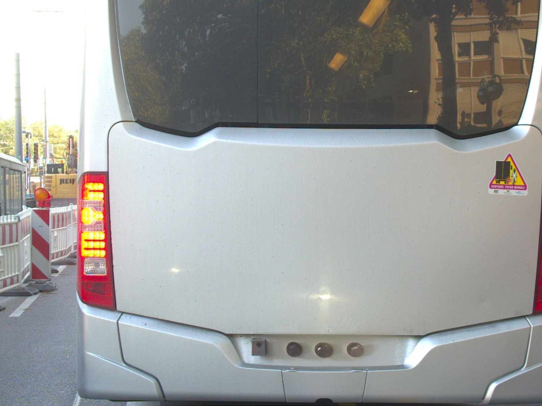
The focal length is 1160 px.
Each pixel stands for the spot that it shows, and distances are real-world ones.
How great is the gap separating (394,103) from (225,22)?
36.4 inches

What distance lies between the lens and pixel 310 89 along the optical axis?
5703 mm

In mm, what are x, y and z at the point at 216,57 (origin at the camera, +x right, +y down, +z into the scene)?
(-269, -716, 5732)

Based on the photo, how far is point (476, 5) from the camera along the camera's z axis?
223 inches

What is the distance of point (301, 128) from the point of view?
568 centimetres

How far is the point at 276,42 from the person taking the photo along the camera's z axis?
5.65 metres

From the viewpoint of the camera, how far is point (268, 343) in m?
5.73

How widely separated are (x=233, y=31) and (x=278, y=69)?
29 centimetres

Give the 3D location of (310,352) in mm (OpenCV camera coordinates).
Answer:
(192, 725, 5685)

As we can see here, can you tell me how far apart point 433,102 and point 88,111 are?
1.69 metres

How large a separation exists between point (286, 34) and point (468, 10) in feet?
2.93

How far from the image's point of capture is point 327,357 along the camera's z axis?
18.7ft

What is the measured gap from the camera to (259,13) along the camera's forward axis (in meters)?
5.67

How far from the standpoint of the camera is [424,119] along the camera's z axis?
5.71 meters

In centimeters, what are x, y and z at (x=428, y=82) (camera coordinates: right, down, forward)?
(77, -59, 573)

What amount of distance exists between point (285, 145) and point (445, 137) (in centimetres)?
80

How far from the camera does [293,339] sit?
5705 millimetres

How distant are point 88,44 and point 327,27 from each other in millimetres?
1161
